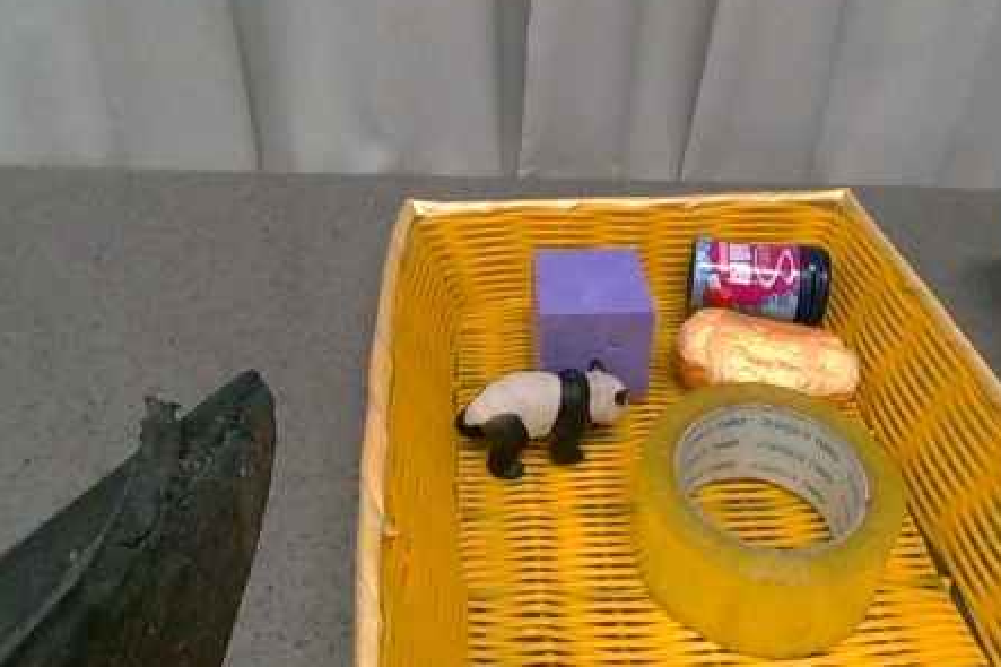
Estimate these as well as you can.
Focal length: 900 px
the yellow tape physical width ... 100 mm.
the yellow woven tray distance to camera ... 386 mm.
